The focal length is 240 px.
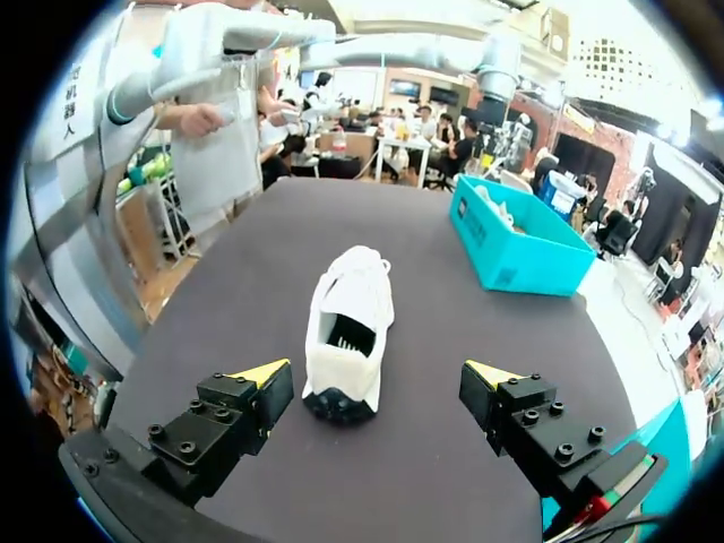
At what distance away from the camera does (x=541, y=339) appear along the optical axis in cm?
37.3

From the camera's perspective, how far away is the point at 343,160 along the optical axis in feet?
7.672

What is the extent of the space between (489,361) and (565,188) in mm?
2995

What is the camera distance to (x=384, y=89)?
15.319 ft

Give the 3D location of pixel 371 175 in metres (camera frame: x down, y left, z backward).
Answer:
(-1.207, 0.076, -2.636)

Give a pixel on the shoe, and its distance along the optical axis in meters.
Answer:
[348, 328], 0.292 meters

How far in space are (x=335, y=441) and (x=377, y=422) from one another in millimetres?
57

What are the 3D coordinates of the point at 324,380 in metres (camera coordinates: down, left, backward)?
(0.102, 0.054, -0.217)

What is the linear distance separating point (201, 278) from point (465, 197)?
0.677m

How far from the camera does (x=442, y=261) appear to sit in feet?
1.737

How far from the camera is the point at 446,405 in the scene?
0.911 feet

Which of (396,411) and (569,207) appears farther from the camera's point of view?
(569,207)

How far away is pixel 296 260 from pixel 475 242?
1.329 ft

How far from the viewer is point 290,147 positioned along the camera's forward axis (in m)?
2.323

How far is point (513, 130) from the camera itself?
11.197ft

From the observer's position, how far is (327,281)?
288 millimetres

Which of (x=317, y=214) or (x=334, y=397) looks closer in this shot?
(x=334, y=397)

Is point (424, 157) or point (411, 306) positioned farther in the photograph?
point (424, 157)
